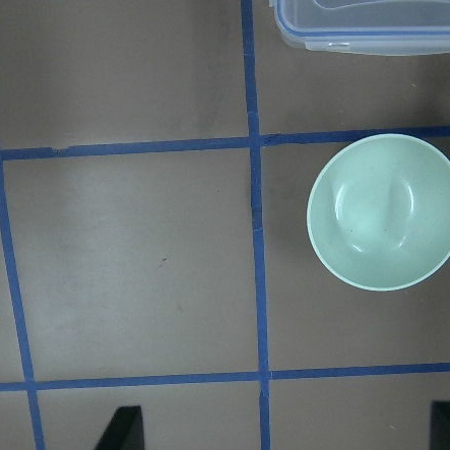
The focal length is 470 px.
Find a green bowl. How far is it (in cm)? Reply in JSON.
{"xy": [387, 200], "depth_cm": 44.8}
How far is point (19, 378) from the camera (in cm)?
49.3
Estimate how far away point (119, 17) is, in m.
0.42
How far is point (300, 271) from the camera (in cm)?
46.9
